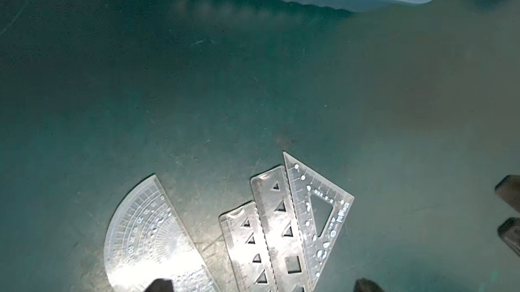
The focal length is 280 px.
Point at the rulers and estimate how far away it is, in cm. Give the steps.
Position in the image: (276, 256)
Edges: (272, 263), (304, 255)
Size in pixels = √((304 - 272)² + (263 - 255)²) = 33 px
Physical size ≈ 3.0 cm
Distance from the camera = focal length × physical size / size in pixels = 280 × 3.0 / 33 = 25.5 cm
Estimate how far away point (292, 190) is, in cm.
23.4
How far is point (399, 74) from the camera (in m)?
0.274
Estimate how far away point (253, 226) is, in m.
0.222
